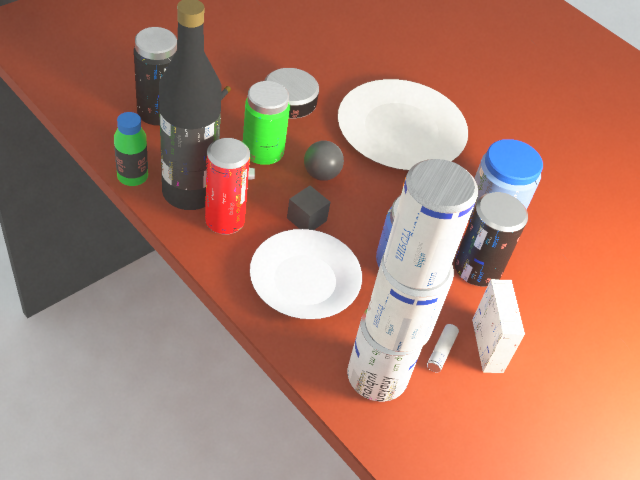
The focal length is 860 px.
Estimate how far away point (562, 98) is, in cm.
141.3
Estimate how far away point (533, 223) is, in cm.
122.4
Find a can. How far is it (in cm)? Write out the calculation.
Location: (490, 238)
Endpoints: (471, 283), (509, 194)
Size in pixels = sqrt((509 - 471)^2 + (283 - 194)^2) = 97 px
Real size ≈ 13.0 cm
Depth = focal length * real size / size in pixels = 860 * 13.0 / 97 = 115.3 cm
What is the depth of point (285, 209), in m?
1.183
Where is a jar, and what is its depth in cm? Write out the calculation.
Location: (151, 69)
Endpoints: (155, 27), (155, 125)
Size in pixels = 125 - 27 = 98 px
Real size ≈ 14.3 cm
Depth = focal length * real size / size in pixels = 860 * 14.3 / 98 = 125.5 cm
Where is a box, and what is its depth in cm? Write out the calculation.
Location: (497, 326)
Endpoints: (489, 282), (506, 366)
Size in pixels = sqrt((506 - 489)^2 + (366 - 282)^2) = 86 px
Real size ≈ 10.3 cm
Depth = focal length * real size / size in pixels = 860 * 10.3 / 86 = 103.0 cm
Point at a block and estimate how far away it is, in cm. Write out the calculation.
Location: (308, 209)
Endpoints: (292, 197), (323, 222)
Size in pixels = sqrt((323 - 292)^2 + (222 - 197)^2) = 40 px
Real size ≈ 5.6 cm
Depth = focal length * real size / size in pixels = 860 * 5.6 / 40 = 120.4 cm
